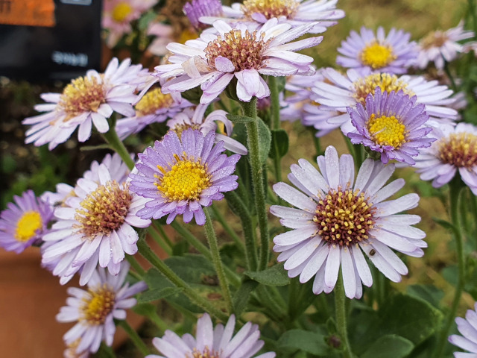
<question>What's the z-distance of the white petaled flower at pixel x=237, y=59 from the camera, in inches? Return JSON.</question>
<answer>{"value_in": 6.8}</answer>
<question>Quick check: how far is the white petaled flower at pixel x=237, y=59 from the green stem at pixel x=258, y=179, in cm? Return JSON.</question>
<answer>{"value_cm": 2.9}</answer>
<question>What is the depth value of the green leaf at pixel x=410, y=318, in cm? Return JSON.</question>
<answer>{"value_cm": 21.5}</answer>
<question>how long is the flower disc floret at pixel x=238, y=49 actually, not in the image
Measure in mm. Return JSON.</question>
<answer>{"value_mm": 15}</answer>
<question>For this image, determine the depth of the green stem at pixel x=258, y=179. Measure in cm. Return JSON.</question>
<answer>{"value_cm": 18.2}</answer>
